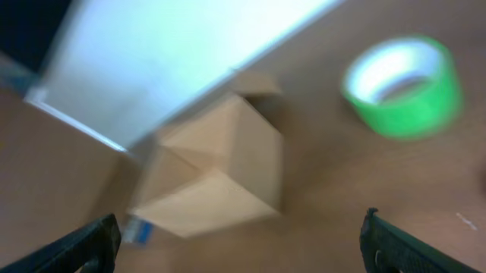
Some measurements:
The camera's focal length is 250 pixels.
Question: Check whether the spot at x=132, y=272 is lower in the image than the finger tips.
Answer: Yes

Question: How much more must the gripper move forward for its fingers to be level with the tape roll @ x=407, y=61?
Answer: Around 20.4cm

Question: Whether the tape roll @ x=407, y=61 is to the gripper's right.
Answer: Yes

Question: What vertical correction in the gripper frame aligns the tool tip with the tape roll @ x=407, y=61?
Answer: 3.5cm up

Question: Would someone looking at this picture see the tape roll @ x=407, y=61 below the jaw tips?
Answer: No

